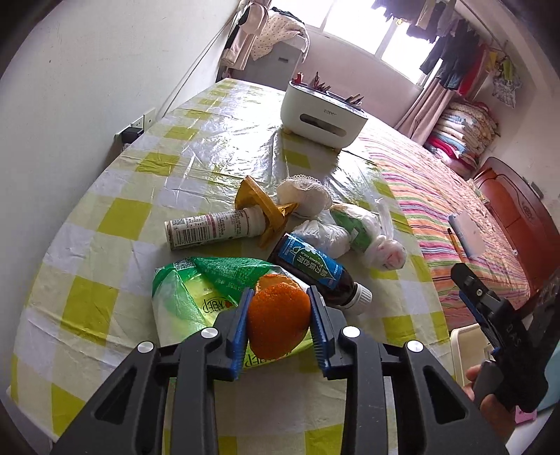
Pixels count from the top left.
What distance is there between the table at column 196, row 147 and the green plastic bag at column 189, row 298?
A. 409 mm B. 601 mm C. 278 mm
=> C. 278 mm
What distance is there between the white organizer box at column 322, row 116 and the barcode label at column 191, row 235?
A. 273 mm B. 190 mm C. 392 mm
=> C. 392 mm
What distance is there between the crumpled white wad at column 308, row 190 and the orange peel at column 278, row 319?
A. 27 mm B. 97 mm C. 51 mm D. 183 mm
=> D. 183 mm
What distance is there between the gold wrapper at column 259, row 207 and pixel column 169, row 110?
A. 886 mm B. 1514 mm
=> A. 886 mm
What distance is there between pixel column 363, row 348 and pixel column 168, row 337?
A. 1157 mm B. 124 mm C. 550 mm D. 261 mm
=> B. 124 mm
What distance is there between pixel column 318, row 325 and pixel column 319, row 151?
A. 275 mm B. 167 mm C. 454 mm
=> C. 454 mm
